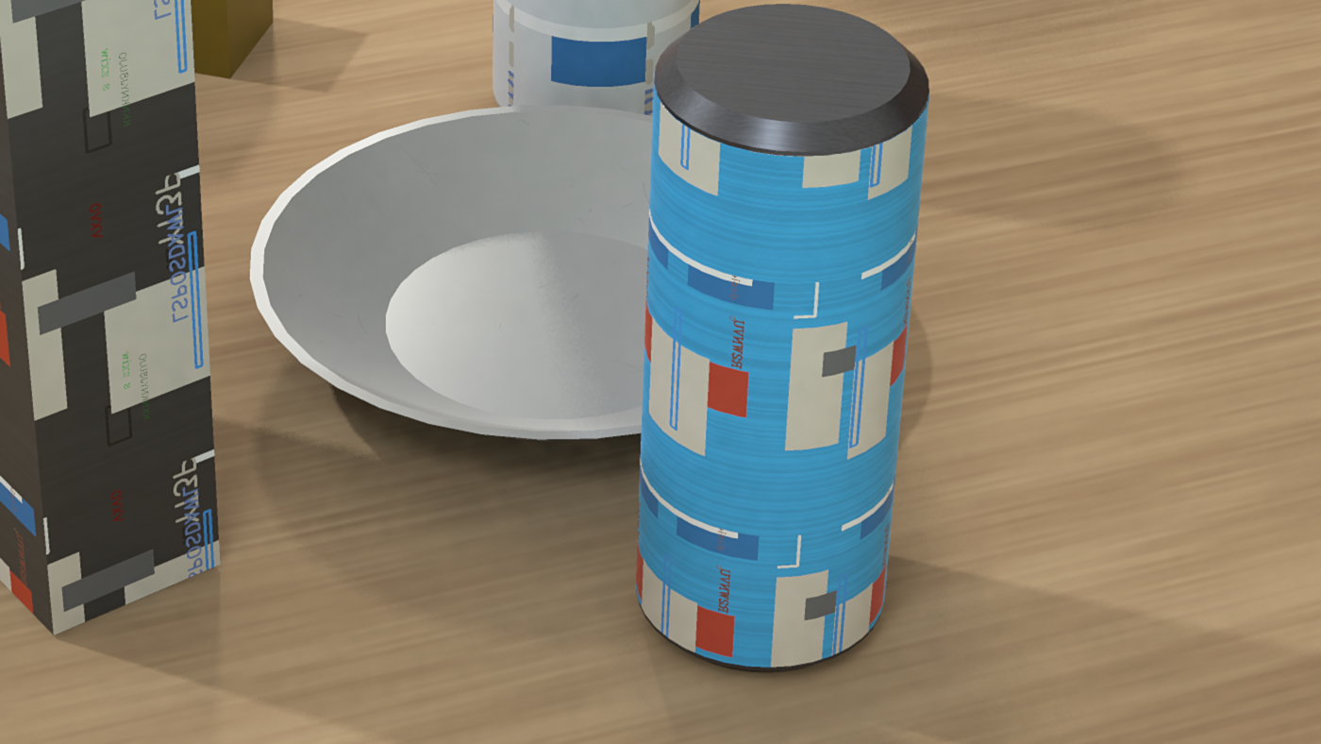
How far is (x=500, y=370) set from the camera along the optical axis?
80.2cm

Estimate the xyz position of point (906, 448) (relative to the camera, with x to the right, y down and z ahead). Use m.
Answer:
(0.056, 0.017, 0.789)

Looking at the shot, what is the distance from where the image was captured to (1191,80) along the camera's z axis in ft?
3.047

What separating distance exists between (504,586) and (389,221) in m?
0.131

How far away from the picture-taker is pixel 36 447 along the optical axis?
0.696 metres

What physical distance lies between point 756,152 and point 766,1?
12.49 inches

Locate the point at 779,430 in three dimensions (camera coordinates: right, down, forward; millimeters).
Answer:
(23, 11, 682)

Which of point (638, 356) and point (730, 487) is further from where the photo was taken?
point (638, 356)

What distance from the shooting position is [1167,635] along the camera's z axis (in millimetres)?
737

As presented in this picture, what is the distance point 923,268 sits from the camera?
85.0 cm

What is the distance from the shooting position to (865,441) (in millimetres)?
692

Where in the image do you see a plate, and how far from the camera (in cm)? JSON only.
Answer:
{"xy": [473, 270], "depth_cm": 83.6}

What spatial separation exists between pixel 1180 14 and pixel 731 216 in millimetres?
337

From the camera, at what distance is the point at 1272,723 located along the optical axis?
28.15 inches

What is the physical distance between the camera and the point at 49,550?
712mm

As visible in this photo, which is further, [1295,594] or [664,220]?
[1295,594]

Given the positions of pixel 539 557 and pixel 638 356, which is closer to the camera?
pixel 539 557

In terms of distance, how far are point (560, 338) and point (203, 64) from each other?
15.7cm
